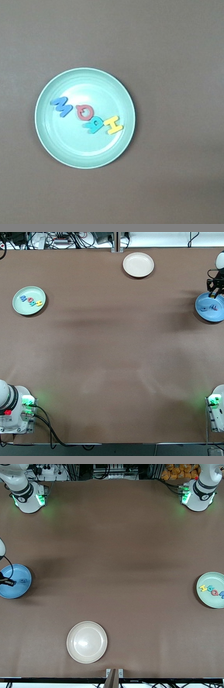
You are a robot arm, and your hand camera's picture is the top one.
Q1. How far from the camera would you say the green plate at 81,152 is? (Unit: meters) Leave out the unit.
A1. 0.622

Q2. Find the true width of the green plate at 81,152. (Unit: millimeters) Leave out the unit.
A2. 202

